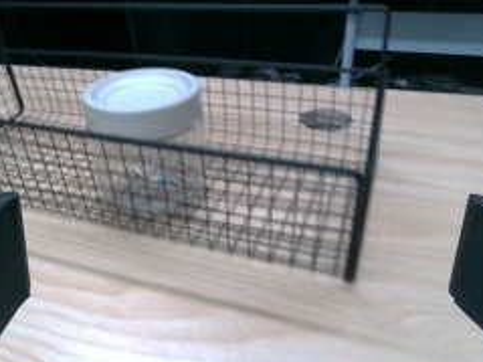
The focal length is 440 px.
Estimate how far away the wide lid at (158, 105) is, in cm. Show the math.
Physical size ≈ 7.4 cm
Endpoints: (83, 105), (201, 105)
Size in pixels = 201 - 83 = 118 px
Distance from the camera = focal length × physical size / size in pixels = 440 × 7.4 / 118 = 27.6 cm
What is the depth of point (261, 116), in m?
0.45
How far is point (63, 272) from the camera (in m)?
0.28
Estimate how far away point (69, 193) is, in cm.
35.6
